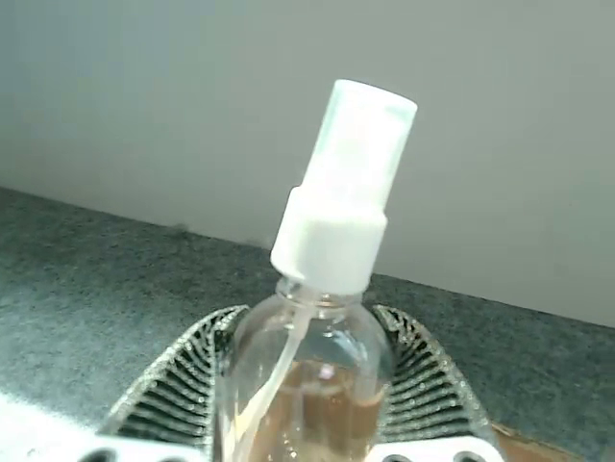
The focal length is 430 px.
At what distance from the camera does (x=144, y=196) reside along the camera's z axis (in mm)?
345

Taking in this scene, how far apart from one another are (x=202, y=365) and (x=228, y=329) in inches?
0.53

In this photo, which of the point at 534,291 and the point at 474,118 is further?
the point at 534,291

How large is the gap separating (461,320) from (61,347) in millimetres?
229

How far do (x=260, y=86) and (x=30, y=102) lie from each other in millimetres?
199

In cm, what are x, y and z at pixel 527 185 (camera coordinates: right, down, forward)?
(12.3, -2.7, 25.6)

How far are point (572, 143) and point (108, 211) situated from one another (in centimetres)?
34.1

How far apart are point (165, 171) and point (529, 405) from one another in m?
0.281

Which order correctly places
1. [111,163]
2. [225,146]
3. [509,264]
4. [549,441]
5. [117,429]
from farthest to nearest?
[111,163]
[225,146]
[509,264]
[549,441]
[117,429]

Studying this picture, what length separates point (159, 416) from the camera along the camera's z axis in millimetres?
82

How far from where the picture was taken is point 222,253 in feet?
1.055

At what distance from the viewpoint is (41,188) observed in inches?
14.79

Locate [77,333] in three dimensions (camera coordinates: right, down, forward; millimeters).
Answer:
(-133, 56, 240)

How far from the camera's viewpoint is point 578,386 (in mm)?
229

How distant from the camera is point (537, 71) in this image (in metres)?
0.229

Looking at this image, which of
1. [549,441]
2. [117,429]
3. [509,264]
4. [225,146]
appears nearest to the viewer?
[117,429]

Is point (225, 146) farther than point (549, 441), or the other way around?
point (225, 146)

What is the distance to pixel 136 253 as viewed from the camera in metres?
0.314

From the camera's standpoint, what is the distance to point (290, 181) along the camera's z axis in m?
0.301

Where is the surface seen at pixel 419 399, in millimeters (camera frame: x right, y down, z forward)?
(21, 34, 89)

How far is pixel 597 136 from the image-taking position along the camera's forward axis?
0.767 feet

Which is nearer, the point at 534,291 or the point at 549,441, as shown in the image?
the point at 549,441

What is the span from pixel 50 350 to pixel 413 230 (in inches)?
8.76
